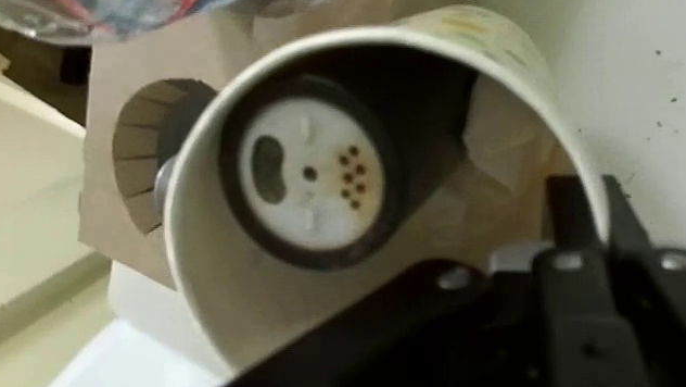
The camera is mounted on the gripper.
(1) So which is further, the shaker-topped jar near (312, 173) or point (98, 360)?
Solution: point (98, 360)
(2) Give me the direct distance from point (98, 360) to the shaker-topped jar near (312, 173).
Solution: 35.8 cm
(3) I want the one farther from the camera, point (560, 359) or point (263, 306).
Solution: point (263, 306)
(4) Measured from the camera, is point (351, 133) farther than point (673, 201)? Reply YES or NO.
Solution: NO
(5) what is distance of point (528, 265) to the camera
Solution: 13.5 cm
(6) Tell me the distance from the viewpoint to point (639, 155).
Solution: 29.9 cm
